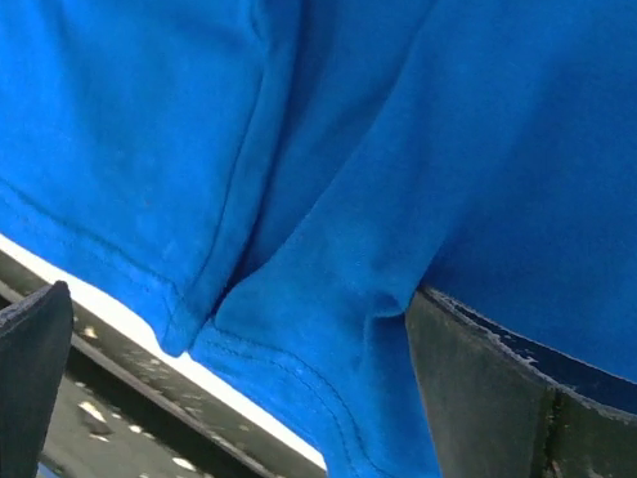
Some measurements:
- Please estimate how far the point at column 169, row 437 lies from the point at column 210, row 383.
1: 5.0 cm 2: 3.4 cm 3: 10.7 cm 4: 7.3 cm
- 2
- Where along the depth axis is the point at column 577, row 366, counting from the camera?
1: 4.5 cm 2: 9.8 cm
- 2
- Tell me how far into the scene the point at column 169, row 437 sits, measured from the camera.
1: 6.2 cm 2: 21.9 cm 3: 41.1 cm 4: 11.7 cm
- 2
- is the point at column 210, row 383 further away than 9.8 cm from cam
1: No 2: Yes
- 2
- the depth at the point at column 411, row 134?
1: 13.7 cm 2: 25.9 cm 3: 7.2 cm
- 1
- Please report how much more distance separates the camera from the point at column 92, row 244 than from the point at column 103, row 32.
1: 2.7 cm 2: 4.0 cm
- 1
- Quick check: how far is the point at column 411, row 134 from the point at column 92, row 244?
1: 16.0 cm 2: 11.1 cm
- 2
- How far is the point at column 103, row 32 located from the point at column 533, row 369?
1: 14.0 cm 2: 9.0 cm
- 1
